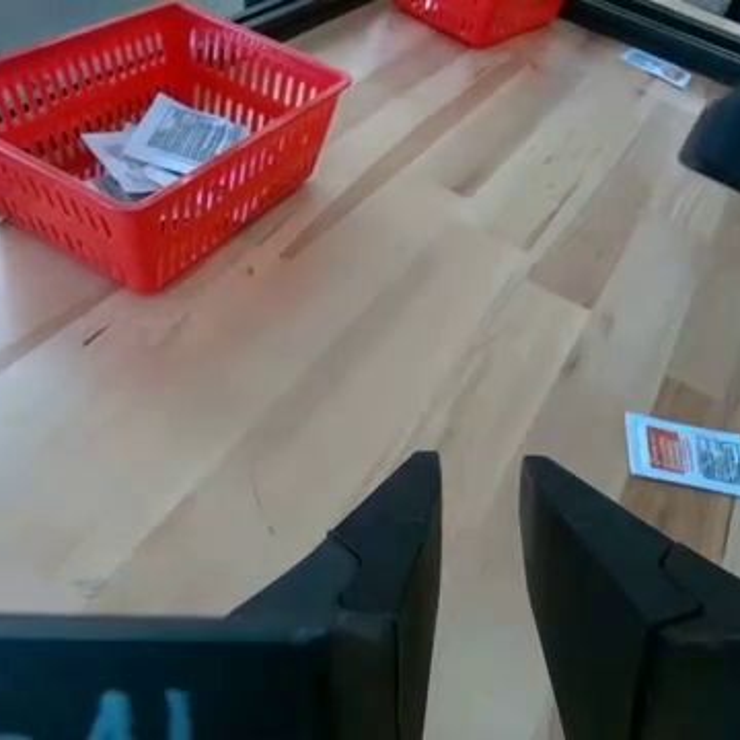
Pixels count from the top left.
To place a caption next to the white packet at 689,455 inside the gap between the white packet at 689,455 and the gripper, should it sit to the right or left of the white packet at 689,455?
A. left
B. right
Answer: A.
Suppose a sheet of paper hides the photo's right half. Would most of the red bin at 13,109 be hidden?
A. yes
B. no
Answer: B.
